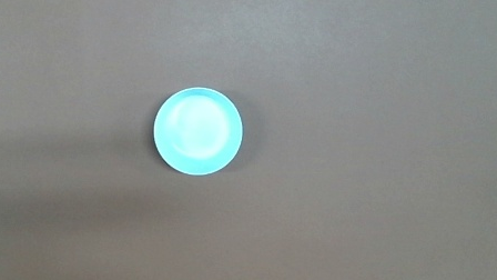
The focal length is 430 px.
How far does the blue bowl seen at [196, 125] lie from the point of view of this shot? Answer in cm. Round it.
60 cm.

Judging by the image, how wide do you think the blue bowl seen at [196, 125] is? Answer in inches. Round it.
That'd be about 5 in.

